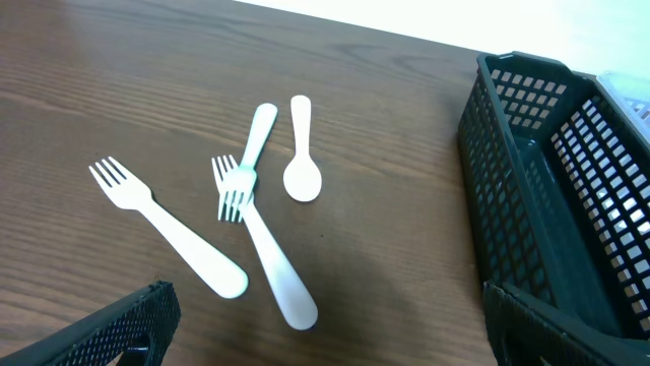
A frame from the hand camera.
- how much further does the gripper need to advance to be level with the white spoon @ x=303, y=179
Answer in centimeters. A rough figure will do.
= 19
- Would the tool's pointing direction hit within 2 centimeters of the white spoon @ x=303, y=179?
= no
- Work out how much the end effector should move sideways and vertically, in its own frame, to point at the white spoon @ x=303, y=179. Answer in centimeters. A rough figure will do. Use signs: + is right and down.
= (-2, 5)
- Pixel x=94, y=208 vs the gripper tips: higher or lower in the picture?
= higher
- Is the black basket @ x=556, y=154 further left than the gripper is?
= no
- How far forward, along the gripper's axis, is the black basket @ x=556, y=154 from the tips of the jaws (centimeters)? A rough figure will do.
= 27
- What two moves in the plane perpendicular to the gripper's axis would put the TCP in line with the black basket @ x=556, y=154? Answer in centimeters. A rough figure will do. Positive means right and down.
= (25, 6)
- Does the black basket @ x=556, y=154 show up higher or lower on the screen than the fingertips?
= higher
